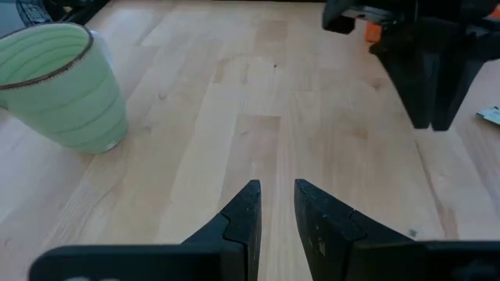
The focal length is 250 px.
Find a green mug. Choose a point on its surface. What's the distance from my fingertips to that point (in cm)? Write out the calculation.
Where the fingertips would meet: at (275, 187), depth ≈ 11.0 cm
Green mug: at (59, 89), depth ≈ 18.5 cm
Forward = object depth − fingertip depth = 18.5 − 11.0 = 7.5 cm
Right of the fingertips ≈ -15.3 cm
Down from the fingertips ≈ -5.9 cm
Distance = √(forward² + right² + down²) = √(7.5² + (-15.3)² + (-5.9)²) = 18.0 cm
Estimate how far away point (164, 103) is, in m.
0.305
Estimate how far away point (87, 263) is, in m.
0.035
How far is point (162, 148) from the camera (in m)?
0.264
